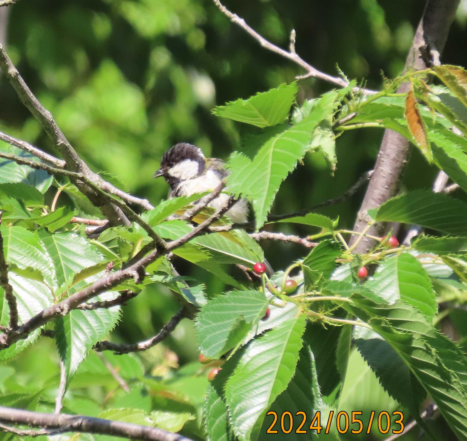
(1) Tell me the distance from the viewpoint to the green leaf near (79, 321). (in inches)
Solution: 17.4 in
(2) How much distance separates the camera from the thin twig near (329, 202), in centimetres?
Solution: 52.5 cm
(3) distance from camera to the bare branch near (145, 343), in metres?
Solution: 0.544 m
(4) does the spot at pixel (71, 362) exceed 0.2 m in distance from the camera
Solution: yes
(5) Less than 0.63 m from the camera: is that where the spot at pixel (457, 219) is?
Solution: yes
